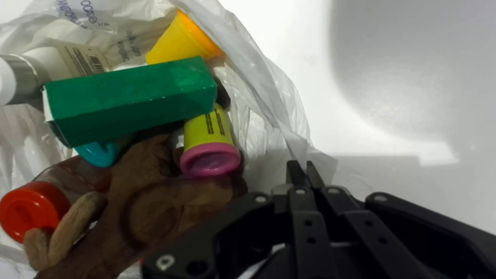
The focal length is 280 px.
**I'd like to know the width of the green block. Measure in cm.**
4.4

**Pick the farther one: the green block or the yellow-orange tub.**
yellow-orange tub

